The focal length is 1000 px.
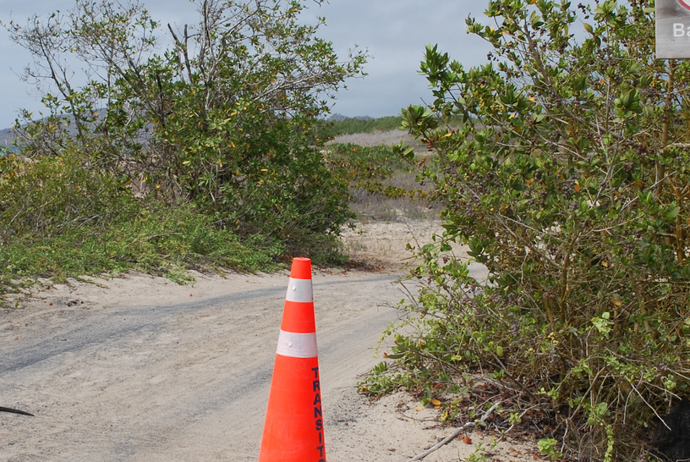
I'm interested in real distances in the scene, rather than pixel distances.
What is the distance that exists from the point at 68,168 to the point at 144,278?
3.57 metres

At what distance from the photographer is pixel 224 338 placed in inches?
329

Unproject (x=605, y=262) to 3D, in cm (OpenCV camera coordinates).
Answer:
(140, 16, 561)

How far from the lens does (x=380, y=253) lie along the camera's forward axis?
19.8 meters

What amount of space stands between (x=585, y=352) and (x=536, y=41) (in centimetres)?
177

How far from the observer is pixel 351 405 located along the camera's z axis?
6.29 meters

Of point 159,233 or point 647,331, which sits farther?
point 159,233

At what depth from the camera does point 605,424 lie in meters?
5.28

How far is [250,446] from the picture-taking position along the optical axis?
5.56 m

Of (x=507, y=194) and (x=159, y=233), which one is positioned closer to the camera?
(x=507, y=194)

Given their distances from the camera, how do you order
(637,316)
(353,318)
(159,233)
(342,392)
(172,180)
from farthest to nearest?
1. (172,180)
2. (159,233)
3. (353,318)
4. (342,392)
5. (637,316)

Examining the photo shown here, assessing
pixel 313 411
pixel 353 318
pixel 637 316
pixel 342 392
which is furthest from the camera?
pixel 353 318

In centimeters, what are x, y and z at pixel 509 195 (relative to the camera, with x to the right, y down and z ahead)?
(88, -19, 550)

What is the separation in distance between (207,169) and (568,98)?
10744 millimetres

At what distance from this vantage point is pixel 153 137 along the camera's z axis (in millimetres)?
16271

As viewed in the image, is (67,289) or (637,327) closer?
(637,327)

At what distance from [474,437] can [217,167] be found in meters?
10.7

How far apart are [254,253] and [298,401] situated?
31.3 feet

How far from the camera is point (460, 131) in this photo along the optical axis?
19.1 feet

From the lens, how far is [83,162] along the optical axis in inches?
586

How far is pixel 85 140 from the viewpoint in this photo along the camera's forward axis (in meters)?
16.2

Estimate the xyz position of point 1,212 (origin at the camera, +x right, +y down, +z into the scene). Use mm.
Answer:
(-4541, -231, 12929)

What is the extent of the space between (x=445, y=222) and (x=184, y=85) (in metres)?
11.2
